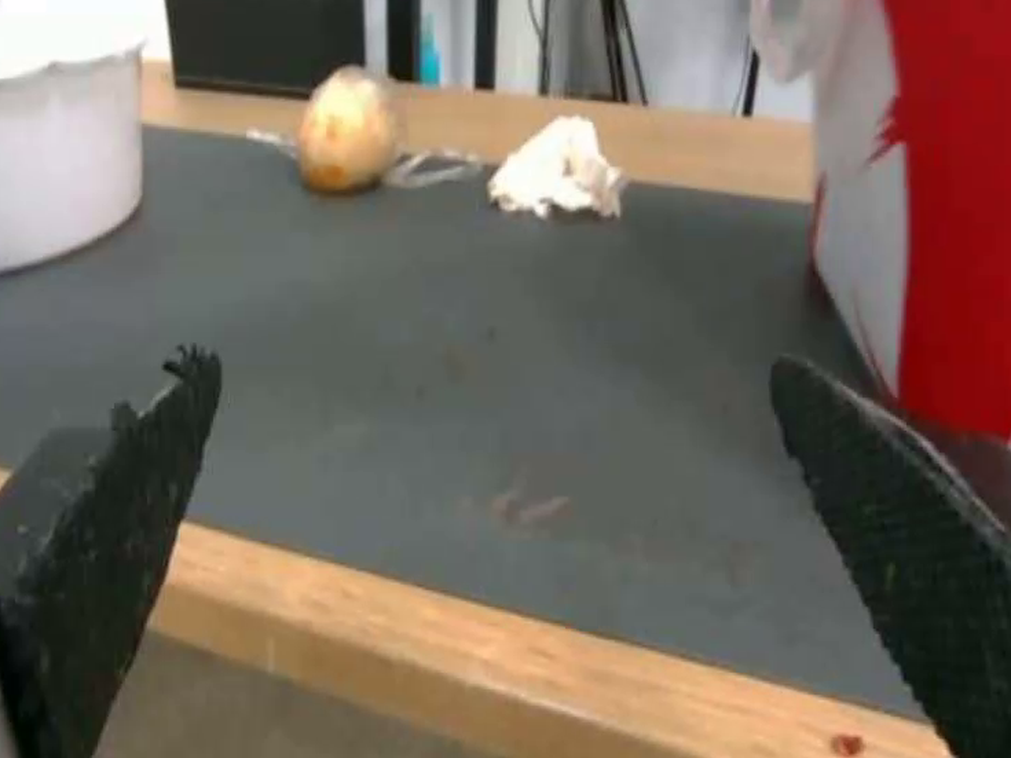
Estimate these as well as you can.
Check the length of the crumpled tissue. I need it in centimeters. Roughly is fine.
approx. 9 cm
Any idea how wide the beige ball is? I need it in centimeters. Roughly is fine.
approx. 8 cm
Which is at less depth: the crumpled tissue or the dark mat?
the dark mat
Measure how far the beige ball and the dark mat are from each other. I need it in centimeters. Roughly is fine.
approx. 20 cm
